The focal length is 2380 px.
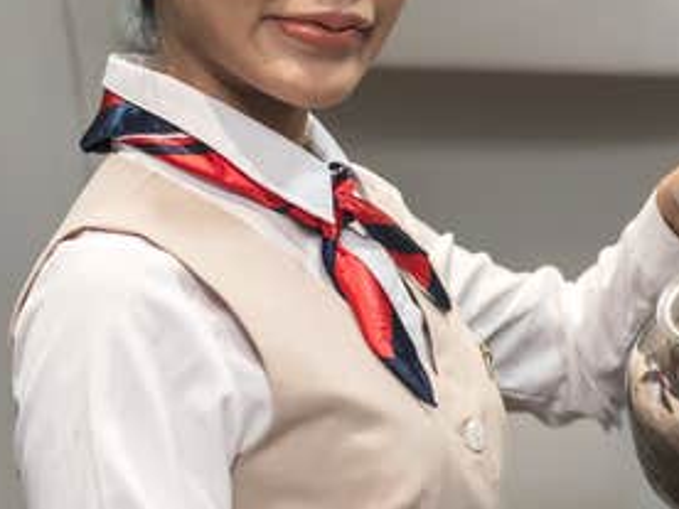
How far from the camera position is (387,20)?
1.22m

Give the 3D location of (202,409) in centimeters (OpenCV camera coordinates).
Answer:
(-6, 7, 112)

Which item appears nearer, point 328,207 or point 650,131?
point 328,207

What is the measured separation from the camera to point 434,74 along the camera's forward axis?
1.86 meters

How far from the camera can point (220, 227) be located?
1189mm

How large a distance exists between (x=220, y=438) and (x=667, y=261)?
0.38 metres

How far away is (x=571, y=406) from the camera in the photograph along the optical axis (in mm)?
1501

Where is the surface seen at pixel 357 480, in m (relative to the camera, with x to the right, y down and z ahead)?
(0.01, 0.11, 1.17)

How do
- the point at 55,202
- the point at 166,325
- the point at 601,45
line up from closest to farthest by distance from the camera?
the point at 166,325, the point at 601,45, the point at 55,202

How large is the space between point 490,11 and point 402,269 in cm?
48

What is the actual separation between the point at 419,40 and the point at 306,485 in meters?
0.68

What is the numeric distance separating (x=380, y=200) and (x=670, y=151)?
0.47 metres

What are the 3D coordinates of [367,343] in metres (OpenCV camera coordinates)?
(0.01, 0.04, 1.20)

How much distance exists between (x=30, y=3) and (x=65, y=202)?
18cm

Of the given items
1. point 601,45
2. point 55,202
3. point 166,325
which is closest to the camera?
point 166,325

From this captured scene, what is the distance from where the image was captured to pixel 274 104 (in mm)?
1258

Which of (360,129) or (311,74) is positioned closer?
(311,74)

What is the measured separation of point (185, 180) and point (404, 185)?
720mm

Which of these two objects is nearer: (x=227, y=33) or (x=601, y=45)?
(x=227, y=33)

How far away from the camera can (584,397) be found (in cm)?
149

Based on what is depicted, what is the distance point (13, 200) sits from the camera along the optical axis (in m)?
2.11

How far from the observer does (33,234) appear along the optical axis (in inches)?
83.4

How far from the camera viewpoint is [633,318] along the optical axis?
1.44m
